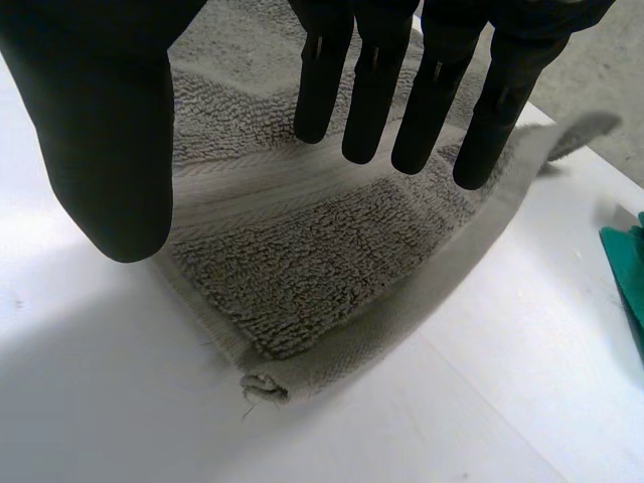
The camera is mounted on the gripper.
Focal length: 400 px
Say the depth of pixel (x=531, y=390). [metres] roughly 0.165 metres
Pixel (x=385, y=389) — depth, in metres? roughly 0.138 metres
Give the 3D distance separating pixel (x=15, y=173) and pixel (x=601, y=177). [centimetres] roughly 52.3 centimetres
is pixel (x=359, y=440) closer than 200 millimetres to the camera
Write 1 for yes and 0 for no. 1
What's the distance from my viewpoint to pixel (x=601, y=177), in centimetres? roughly 44.1 centimetres
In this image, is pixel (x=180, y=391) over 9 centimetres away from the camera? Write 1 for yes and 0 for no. 1
